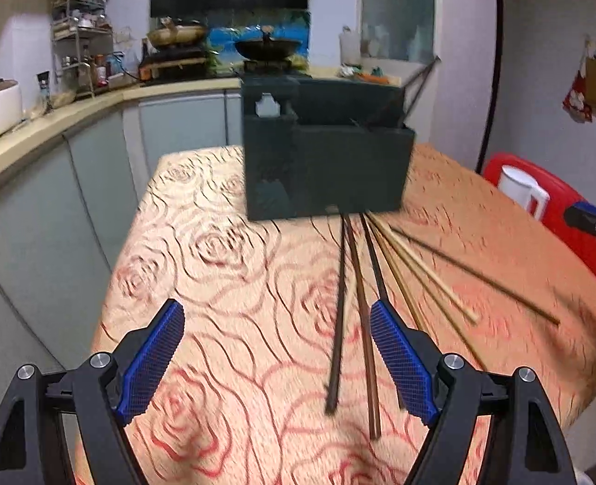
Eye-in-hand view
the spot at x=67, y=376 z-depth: 6.0 cm.
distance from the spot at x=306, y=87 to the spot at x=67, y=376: 33.3 cm.
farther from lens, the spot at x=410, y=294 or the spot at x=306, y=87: The spot at x=306, y=87.
